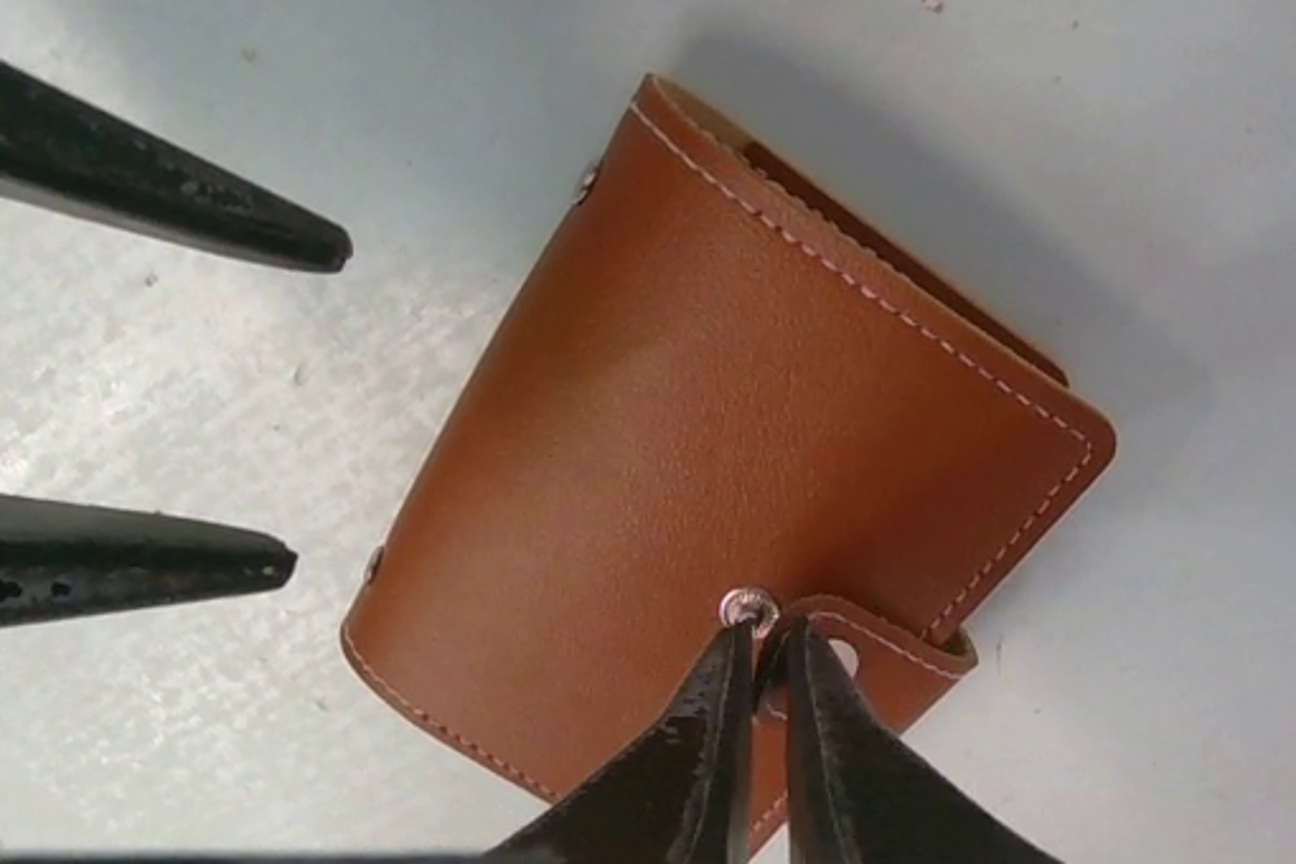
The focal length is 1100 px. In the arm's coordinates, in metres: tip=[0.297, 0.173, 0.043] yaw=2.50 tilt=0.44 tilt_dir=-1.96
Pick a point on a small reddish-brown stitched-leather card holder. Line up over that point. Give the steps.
Small reddish-brown stitched-leather card holder: at (750, 415)
Where the gripper would land: (791, 538)
Gap right in the picture ≈ -0.003 m
Gap up in the picture ≈ 0.030 m
Picture right, in the arm's axes = (cos(yaw), sin(yaw)) = (cos(2.50), sin(2.50)) = (-0.801, 0.598)
Picture up, in the arm's axes = (-sin(yaw), cos(yaw)) = (-0.598, -0.801)
Move = gap right · picture right + gap up · picture up = -0.003 · (-0.801, 0.598) + 0.030 · (-0.598, -0.801) = (-0.016, -0.026) m
Target = tip + move = (0.297, 0.173) + (-0.016, -0.026) = (0.281, 0.147) m
Length of the move = √((-0.016)² + (-0.026)²) = 0.031 m
Lined up to begin with (within 0.02 m)? 0.031 ≥ 0.02, so no
